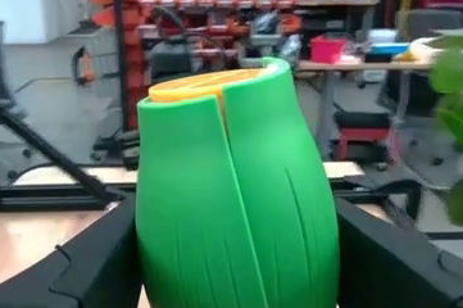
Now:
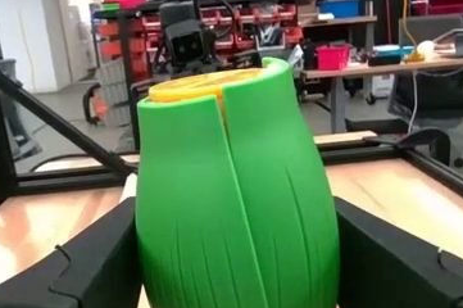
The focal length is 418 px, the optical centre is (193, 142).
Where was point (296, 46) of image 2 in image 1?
[292, 37]
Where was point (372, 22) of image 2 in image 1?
[372, 6]
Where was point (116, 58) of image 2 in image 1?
[108, 27]
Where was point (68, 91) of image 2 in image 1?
[57, 45]
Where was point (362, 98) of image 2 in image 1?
[352, 81]
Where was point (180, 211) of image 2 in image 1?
moved
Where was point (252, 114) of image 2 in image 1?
moved
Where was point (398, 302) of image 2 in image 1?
on the gripper
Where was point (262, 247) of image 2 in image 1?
moved
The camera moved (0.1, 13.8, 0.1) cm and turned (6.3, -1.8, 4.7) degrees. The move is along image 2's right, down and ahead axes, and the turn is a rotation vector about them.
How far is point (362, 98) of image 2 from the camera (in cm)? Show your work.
In image 1: (352, 81)
Lens distortion: small
Without the rotation = (352, 81) rotated by (-6.3, 1.8, -4.7) degrees = (362, 114)
Disparity in y = 114 − 98 = 16 px
Pixels from centre = 114 − 142 = -28 px
Depth = (focal length × move down − pixels from centre × move ahead) / disparity = (418 × 13.8 − (-28) × 0.1) / 16 = (5768.4 − (-2.8)) / 16 = 5771.2 / 16 = 360.7 cm
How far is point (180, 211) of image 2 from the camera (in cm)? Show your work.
In image 1: it moved, so can't triangulate
Depth by eye ≈ 7.6 cm
